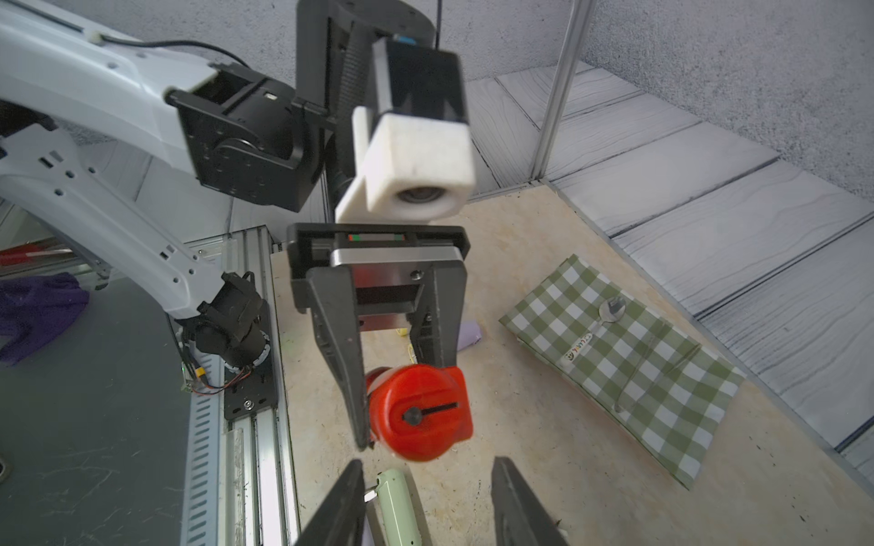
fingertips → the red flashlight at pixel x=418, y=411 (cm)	2.2
